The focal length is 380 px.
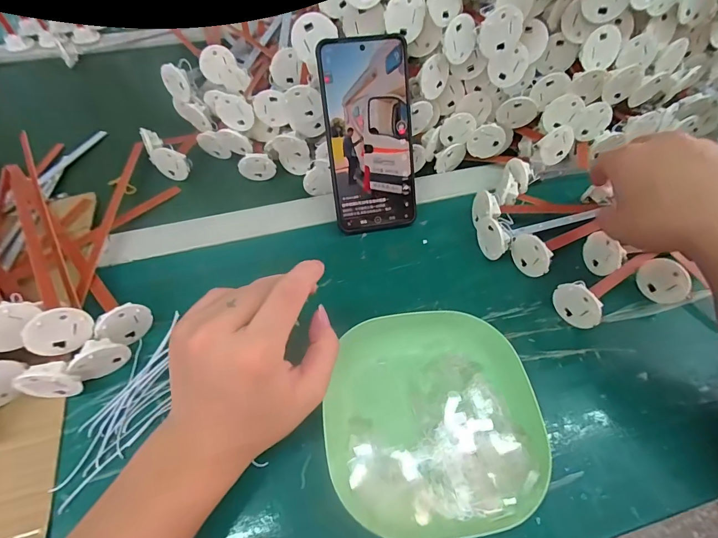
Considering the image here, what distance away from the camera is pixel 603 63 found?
0.36 metres

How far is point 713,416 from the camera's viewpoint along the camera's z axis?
284 mm

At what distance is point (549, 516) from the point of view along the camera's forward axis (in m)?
0.25

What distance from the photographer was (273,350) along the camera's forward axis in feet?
0.68

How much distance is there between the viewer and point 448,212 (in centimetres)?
38.7

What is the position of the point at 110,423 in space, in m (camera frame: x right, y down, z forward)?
(-0.176, 0.110, 0.269)

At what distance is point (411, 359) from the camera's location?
0.30 m

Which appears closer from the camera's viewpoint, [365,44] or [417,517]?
[417,517]

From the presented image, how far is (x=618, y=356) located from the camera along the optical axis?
30.9 centimetres

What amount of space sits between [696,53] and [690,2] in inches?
3.50

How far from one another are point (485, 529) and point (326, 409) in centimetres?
12.3

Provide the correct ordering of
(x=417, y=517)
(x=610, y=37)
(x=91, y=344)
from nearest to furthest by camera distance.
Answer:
(x=417, y=517)
(x=91, y=344)
(x=610, y=37)

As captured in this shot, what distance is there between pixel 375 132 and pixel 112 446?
317mm

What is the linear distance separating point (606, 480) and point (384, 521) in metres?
0.16

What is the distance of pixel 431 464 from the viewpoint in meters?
0.26

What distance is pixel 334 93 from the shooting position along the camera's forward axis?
1.065 feet

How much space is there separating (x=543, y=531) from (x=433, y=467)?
0.254ft

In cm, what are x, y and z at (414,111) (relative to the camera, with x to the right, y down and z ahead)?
(5.3, -15.0, 36.2)

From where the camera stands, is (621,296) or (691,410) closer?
(691,410)

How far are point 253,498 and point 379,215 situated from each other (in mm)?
249

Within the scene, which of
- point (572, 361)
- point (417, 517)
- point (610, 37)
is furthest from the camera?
point (610, 37)

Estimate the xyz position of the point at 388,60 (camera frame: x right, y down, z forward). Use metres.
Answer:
(0.025, -0.178, 0.324)

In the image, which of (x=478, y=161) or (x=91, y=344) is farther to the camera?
(x=478, y=161)
